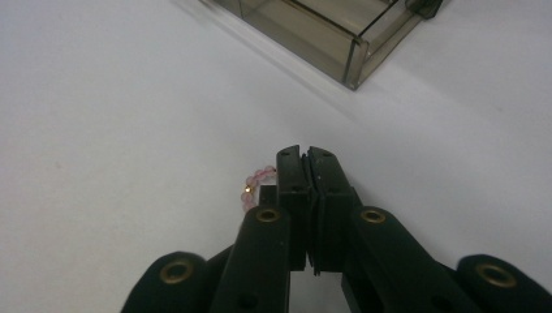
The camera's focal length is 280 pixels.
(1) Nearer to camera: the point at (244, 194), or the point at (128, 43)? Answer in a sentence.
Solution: Comparing the point at (244, 194) with the point at (128, 43), the nearer to the camera is the point at (244, 194).
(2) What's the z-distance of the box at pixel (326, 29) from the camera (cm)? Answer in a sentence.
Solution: Looking through the camera, the box at pixel (326, 29) is about 12.0cm away.
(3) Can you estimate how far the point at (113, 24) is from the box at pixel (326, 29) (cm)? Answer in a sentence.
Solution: The box at pixel (326, 29) and the point at (113, 24) are 13.0cm apart.
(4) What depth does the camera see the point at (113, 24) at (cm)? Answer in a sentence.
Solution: The point at (113, 24) has a depth from the camera of 16.8cm.
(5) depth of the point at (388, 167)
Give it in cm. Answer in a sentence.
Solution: Relative to the camera, the point at (388, 167) sits at a depth of 12.2cm.
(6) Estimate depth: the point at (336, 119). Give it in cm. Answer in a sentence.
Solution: The depth of the point at (336, 119) is 13.3cm.
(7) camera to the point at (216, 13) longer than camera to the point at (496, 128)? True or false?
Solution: true
